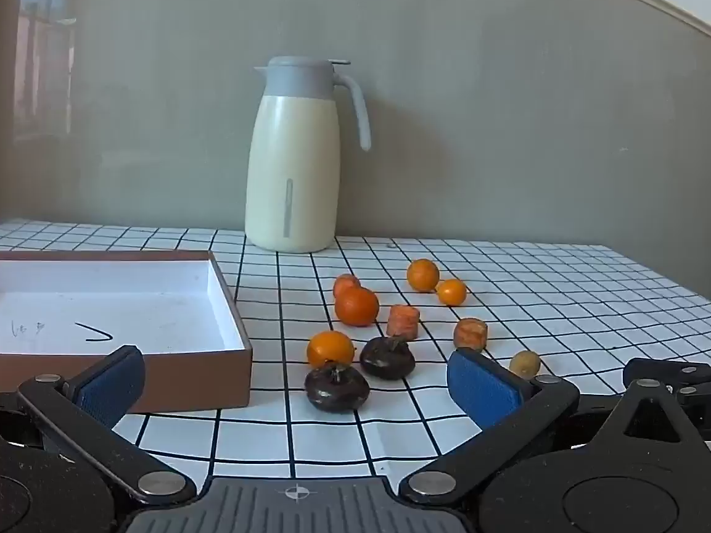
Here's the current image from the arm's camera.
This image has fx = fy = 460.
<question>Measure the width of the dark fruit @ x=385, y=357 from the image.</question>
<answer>Approximately 4.4cm.</answer>
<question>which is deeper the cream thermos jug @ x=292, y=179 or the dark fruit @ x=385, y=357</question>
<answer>The cream thermos jug.</answer>
